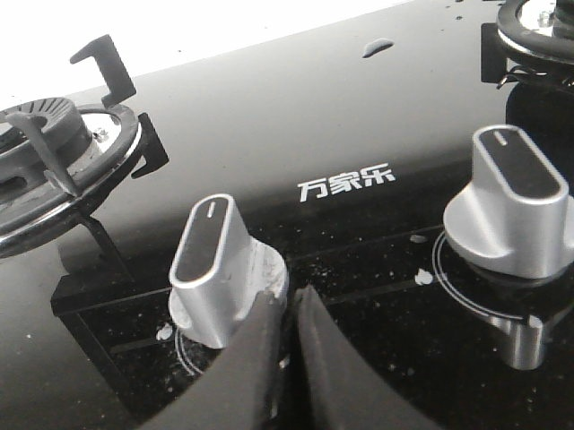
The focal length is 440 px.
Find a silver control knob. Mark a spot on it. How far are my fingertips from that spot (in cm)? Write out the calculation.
Where the fingertips would meet: pixel (285, 322), depth ≈ 11.6 cm
Silver control knob: pixel (508, 223), depth ≈ 13.1 cm
Forward = object depth - fingertip depth = 13.1 - 11.6 = 1.5 cm
Right of the fingertips ≈ 6.6 cm
Down from the fingertips ≈ -2.5 cm
Distance = √(forward² + right² + down²) = √(1.5² + 6.6² + (-2.5)²) = 7.2 cm
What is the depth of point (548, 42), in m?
0.263
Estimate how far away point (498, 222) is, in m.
0.136
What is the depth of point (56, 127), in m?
0.299
